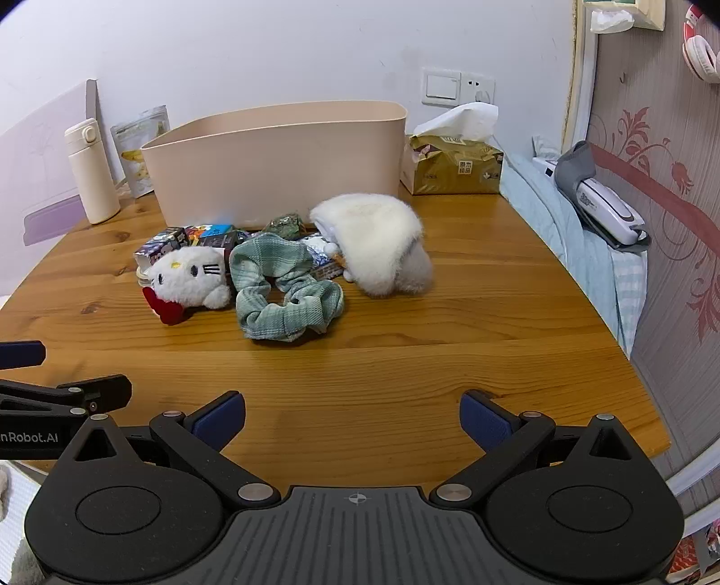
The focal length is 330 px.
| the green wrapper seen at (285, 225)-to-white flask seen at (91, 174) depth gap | 82 mm |
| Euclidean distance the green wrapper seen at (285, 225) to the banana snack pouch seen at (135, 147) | 427 mm |
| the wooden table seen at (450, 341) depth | 231 mm |
